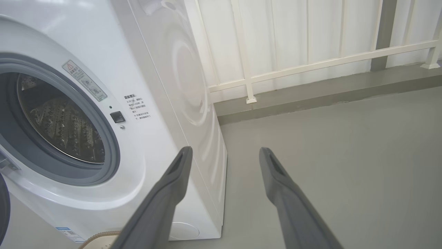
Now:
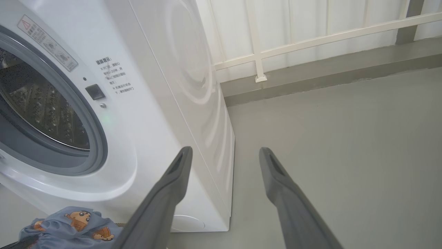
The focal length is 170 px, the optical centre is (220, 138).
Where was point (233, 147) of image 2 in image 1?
[226, 162]
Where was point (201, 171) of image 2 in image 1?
[198, 181]
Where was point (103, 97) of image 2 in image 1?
[124, 120]
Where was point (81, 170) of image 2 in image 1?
[92, 181]
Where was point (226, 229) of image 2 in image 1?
[219, 236]
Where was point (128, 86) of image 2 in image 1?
[146, 114]
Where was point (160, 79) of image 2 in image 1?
[169, 108]
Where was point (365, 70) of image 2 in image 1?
[342, 94]
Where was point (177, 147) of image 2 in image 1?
hidden
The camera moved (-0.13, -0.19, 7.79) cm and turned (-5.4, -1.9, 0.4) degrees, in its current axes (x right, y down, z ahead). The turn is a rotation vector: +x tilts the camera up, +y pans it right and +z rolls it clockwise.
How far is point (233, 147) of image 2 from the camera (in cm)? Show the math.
In image 1: (226, 162)
Lens distortion: small
Without the rotation = (226, 162) rotated by (5.4, 1.9, -0.4) degrees = (232, 146)
Shift in x = 232 - 233 = -1 px, too small to triangulate
Depth by eye ≈ 74.8 cm
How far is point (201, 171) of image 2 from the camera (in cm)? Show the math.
In image 1: (198, 181)
Lens distortion: small
Without the rotation = (198, 181) rotated by (5.4, 1.9, -0.4) degrees = (204, 164)
Shift in y = 164 - 171 = -7 px, too small to triangulate
Depth by eye ≈ 35.1 cm
